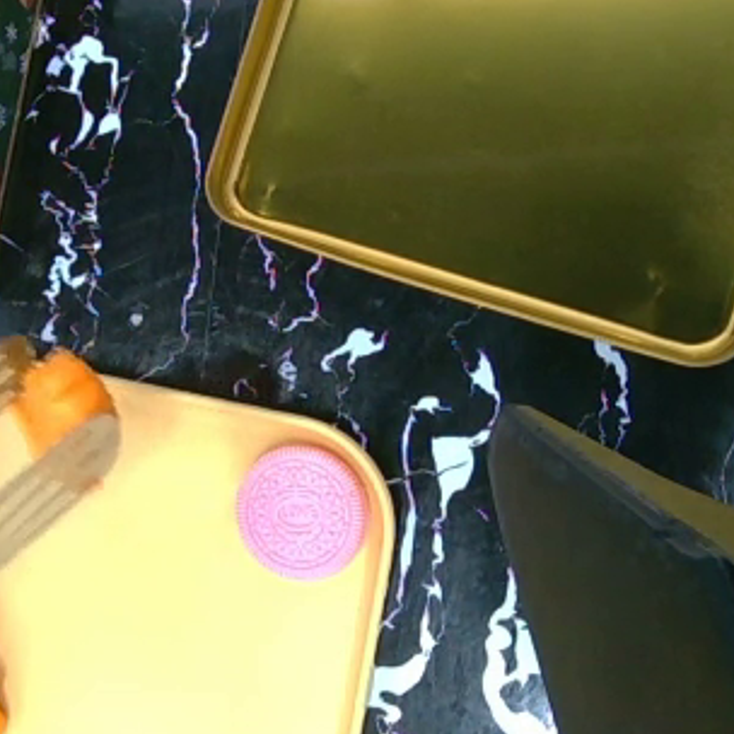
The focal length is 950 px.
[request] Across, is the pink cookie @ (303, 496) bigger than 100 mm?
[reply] no
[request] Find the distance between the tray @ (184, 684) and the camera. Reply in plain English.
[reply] 327 mm from the camera.
